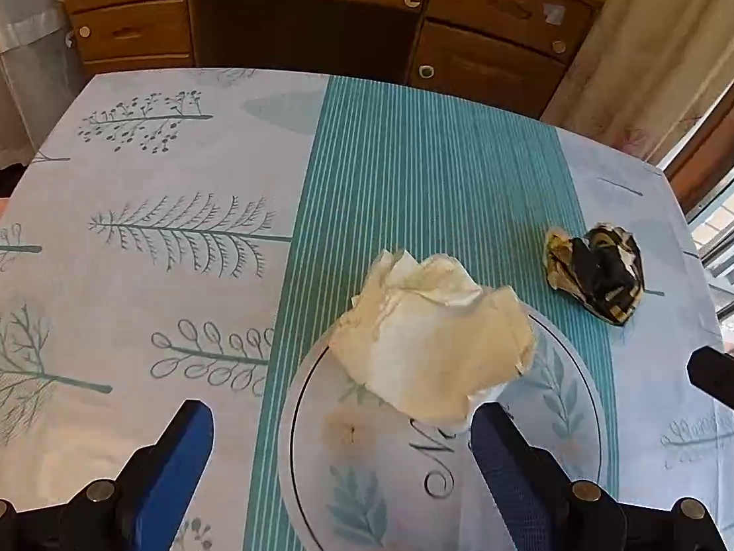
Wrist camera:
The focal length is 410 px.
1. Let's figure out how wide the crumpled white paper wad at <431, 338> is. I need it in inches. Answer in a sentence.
The physical width of the crumpled white paper wad at <431, 338> comes out to 3in.
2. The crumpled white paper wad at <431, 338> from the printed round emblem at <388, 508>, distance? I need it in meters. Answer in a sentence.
The segment joining the crumpled white paper wad at <431, 338> and the printed round emblem at <388, 508> has a length of 0.09m.
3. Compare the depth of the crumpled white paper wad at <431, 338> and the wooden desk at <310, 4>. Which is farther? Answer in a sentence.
Between the crumpled white paper wad at <431, 338> and the wooden desk at <310, 4>, the greater distance from the camera belongs to the wooden desk.
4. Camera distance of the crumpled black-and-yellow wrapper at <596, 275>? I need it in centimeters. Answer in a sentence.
The z-distance from the camera to the crumpled black-and-yellow wrapper at <596, 275> is 22cm.
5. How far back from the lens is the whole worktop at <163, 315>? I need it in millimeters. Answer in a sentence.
The whole worktop at <163, 315> is at a depth of 222mm.
